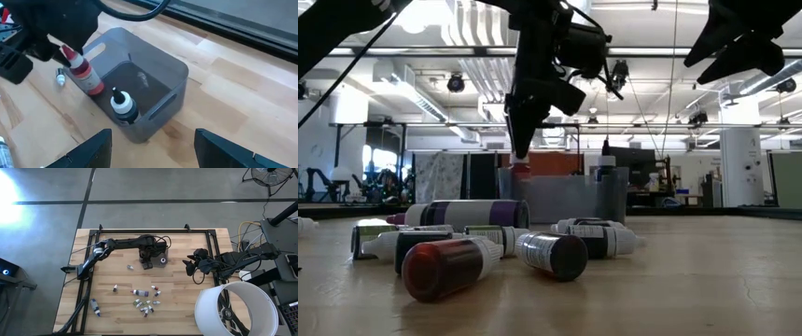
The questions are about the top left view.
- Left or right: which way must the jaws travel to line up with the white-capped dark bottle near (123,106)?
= left
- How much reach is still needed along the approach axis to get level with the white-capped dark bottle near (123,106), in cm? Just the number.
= 15.5
